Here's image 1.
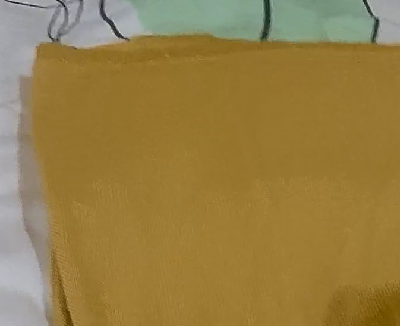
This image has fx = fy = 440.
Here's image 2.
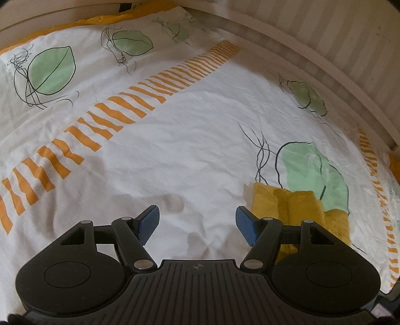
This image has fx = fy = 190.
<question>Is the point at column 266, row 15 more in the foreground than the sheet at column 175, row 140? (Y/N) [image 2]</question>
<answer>N</answer>
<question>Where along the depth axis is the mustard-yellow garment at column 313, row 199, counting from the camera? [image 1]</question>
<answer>The mustard-yellow garment at column 313, row 199 sits about 185 millimetres away.</answer>
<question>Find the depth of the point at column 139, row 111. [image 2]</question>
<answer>It's about 330 millimetres away.</answer>
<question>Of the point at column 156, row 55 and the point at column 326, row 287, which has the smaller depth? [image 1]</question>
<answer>Should be the point at column 326, row 287.</answer>
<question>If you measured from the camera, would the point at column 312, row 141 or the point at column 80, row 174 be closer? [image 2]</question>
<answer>The point at column 80, row 174, I think.</answer>
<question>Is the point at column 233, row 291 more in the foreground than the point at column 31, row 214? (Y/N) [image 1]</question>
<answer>Y</answer>
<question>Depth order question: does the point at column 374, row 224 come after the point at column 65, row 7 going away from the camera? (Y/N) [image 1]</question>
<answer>N</answer>
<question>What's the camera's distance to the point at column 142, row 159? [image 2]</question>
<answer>The depth is 264 millimetres.</answer>
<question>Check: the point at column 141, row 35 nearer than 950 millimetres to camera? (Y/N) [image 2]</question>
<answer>Y</answer>
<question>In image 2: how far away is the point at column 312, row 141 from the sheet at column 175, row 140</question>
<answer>Best guess: 414 millimetres.</answer>
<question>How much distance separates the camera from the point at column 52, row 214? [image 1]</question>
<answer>It's 169 millimetres away.</answer>
